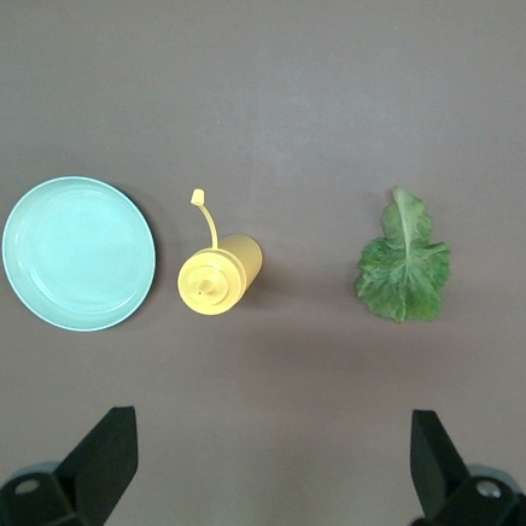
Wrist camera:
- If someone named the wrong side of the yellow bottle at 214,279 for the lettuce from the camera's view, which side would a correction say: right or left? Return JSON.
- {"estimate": "right"}
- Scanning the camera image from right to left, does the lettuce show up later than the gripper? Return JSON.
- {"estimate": "no"}
